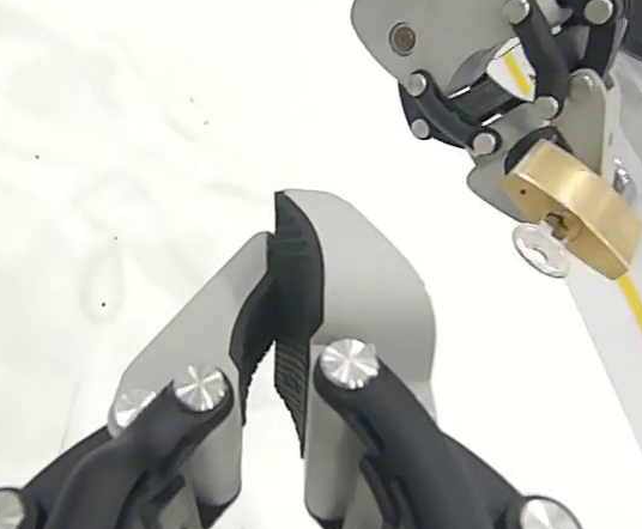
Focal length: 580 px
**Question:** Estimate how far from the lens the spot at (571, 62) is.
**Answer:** About 19.7 cm.

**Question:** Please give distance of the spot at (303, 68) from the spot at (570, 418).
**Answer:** Looks like 36.3 cm.

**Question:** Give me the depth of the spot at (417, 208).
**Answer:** Roughly 49.7 cm.

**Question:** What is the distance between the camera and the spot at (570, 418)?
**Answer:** 46.6 cm, roughly.

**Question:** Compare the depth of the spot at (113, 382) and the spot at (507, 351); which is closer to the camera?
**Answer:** That's the spot at (113, 382).

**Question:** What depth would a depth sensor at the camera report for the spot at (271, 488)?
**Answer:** Estimated at 30.7 cm.

